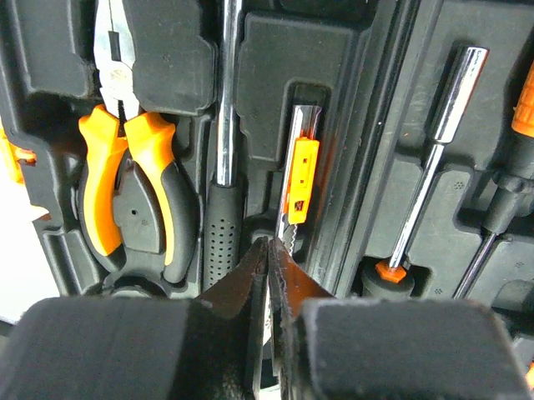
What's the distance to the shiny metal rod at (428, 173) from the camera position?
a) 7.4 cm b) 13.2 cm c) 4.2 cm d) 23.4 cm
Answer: b
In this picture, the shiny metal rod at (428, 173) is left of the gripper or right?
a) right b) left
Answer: a
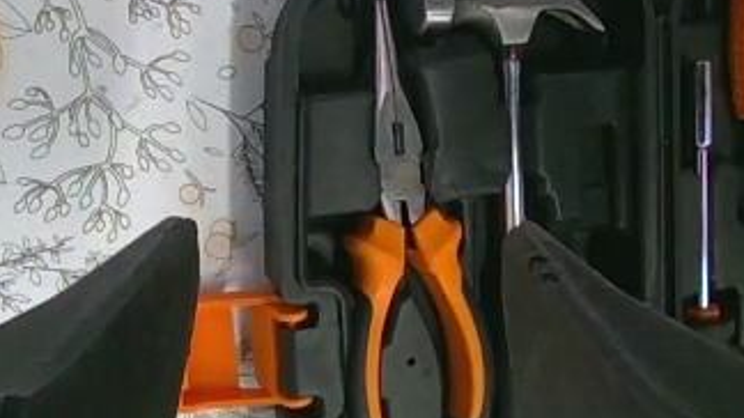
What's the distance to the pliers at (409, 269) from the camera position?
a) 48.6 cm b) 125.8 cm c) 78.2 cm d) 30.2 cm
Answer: d
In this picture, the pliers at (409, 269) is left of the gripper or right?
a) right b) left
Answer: a
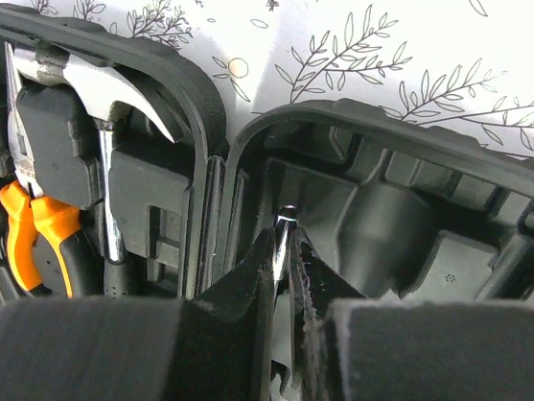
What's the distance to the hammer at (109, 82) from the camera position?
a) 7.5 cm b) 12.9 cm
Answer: b
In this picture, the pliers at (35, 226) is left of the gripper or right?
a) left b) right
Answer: a
